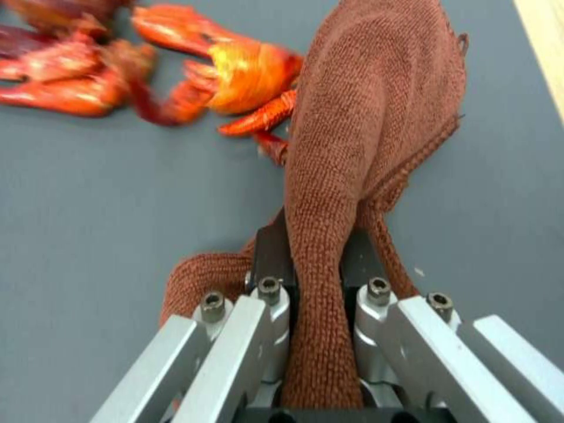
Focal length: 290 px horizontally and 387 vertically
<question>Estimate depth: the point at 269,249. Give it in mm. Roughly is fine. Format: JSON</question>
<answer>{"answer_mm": 109}</answer>
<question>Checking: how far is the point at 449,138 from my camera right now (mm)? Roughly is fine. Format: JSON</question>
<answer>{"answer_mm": 182}</answer>
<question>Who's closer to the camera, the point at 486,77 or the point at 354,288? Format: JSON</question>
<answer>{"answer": "point at 354,288"}</answer>
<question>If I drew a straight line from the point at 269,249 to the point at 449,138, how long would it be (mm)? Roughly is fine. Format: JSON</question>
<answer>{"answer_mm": 141}</answer>
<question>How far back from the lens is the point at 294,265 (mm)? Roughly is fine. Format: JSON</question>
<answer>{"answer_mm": 100}</answer>
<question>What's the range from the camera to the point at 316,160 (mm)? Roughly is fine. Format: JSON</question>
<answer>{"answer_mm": 108}</answer>
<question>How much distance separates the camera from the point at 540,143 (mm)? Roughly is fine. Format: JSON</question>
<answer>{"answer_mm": 182}</answer>
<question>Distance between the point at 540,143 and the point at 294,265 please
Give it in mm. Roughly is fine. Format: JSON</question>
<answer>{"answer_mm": 185}</answer>
